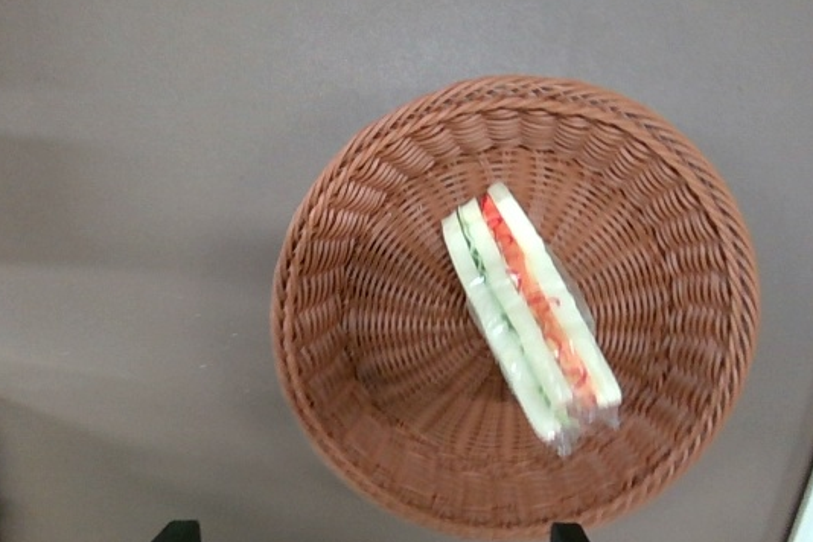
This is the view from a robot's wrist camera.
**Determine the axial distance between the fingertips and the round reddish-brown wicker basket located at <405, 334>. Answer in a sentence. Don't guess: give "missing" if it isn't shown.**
Along where the gripper points, the separation between its tips and the round reddish-brown wicker basket located at <405, 334> is 24.8 cm.

